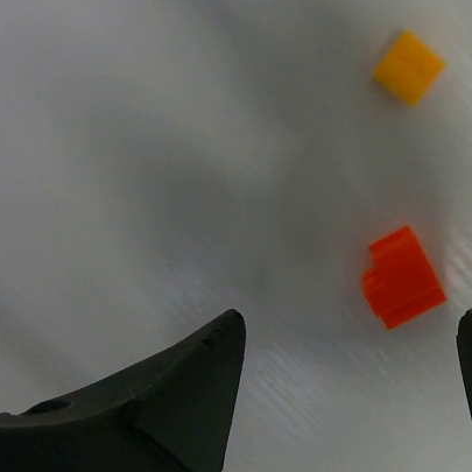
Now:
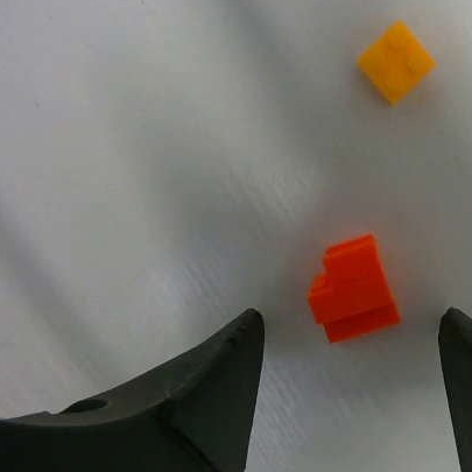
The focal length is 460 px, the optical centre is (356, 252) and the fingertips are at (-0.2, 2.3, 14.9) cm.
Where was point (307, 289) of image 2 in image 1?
[356, 285]
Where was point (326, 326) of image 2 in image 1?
[384, 317]
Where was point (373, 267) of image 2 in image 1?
[418, 259]
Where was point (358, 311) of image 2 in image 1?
[411, 299]
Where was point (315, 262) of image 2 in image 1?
[360, 260]
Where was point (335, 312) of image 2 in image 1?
[391, 304]
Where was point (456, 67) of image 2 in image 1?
[463, 63]
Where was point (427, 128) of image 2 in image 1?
[443, 123]
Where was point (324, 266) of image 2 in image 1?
[373, 264]
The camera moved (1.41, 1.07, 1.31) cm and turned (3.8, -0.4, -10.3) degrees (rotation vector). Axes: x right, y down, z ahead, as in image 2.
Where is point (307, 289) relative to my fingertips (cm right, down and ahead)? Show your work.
Same point in image 1: (356, 285)
Lens distortion: small
Corrected for the turn = (356, 285) rotated by (-3.8, 0.4, 10.3) degrees = (351, 315)
Shift in x = 351 − 307 = 44 px
Pixels from centre = 351 − 356 = -5 px
Depth = (focal length × move right − pixels from centre × move ahead) / shift = (460 × 1.41 − (-5) × 1.31) / 44 = (648.6 − (-6.55)) / 44 = 655.15 / 44 = 14.9 cm
Right of the camera = (x − centre x) × depth / focal length = (307 − 356) × 14.9 / 460 = -1.6 cm
Down from the camera = (y − centre y) × depth / focal length = (289 − 252) × 14.9 / 460 = 1.2 cm
Offset = (right, down, depth) − fingertips = (-1.6, 1.2, 14.9) − (-0.2, 2.3, 14.9) = (-1.4, -1.1, 0.0) cm
Between the fingers? maybe
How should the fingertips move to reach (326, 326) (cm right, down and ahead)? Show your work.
Same point in image 1: (384, 317)
Lens distortion: small
Corrected for the turn = (384, 317) rotated by (-3.8, 0.4, 10.3) degrees = (373, 353)
Shift in x = 373 − 326 = 47 px
Pixels from centre = 373 − 356 = 17 px
Depth = (focal length × move right − pixels from centre × move ahead) / shift = (460 × 1.41 − 17 × 1.31) / 47 = (648.6 − 22.27) / 47 = 626.33 / 47 = 13.3 cm
Right of the camera = (x − centre x) × depth / focal length = (326 − 356) × 13.3 / 460 = -0.9 cm
Down from the camera = (y − centre y) × depth / focal length = (326 − 252) × 13.3 / 460 = 2.1 cm
Offset = (right, down, depth) − fingertips = (-0.9, 2.1, 13.3) − (-0.2, 2.3, 14.9) = (-0.7, -0.2, -1.6) cm
Between the fingers? maybe
